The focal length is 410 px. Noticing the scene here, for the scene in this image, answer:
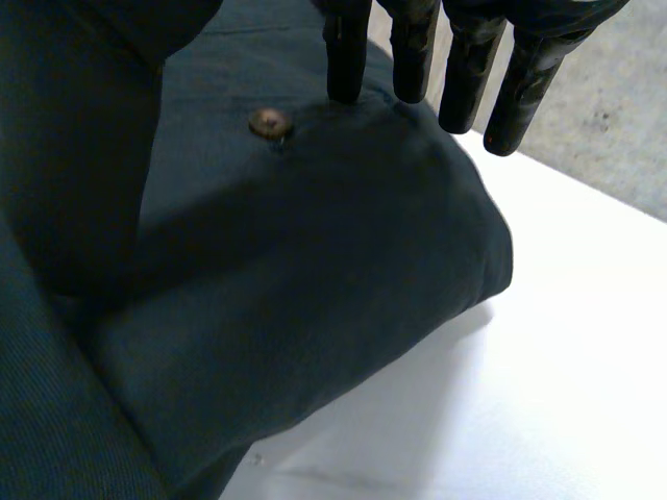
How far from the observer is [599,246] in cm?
35.2

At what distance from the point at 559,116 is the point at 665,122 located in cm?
10.4

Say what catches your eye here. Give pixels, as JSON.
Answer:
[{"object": "garment", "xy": [312, 291]}, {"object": "small brass-coloured stud", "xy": [269, 123]}]

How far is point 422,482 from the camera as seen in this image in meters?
0.143

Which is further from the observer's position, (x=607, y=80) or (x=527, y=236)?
(x=607, y=80)

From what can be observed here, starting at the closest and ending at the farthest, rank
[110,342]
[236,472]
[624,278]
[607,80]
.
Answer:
[110,342], [236,472], [624,278], [607,80]

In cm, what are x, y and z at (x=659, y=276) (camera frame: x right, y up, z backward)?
(27.2, -2.5, -33.6)

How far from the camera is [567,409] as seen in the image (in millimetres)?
188

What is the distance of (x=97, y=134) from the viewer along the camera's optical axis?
0.068 m

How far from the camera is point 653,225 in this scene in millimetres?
447

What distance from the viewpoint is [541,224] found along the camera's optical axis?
35.5 centimetres

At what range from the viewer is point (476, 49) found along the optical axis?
0.117 metres

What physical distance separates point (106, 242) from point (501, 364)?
7.24 inches

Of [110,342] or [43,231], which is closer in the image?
[43,231]

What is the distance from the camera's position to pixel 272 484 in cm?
13.0

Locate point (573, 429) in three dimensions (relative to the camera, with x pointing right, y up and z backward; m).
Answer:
(0.107, -0.081, -0.179)

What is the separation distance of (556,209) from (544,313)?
0.628 feet

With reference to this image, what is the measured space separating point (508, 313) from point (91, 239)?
0.219 m
